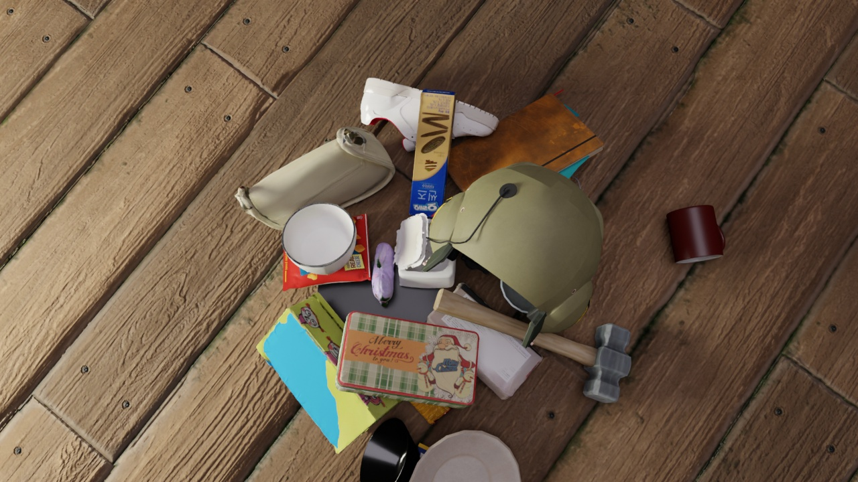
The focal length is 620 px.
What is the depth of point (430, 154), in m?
0.982
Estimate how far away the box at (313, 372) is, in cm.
96.4
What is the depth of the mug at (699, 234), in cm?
101.5
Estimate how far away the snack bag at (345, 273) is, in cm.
103.1
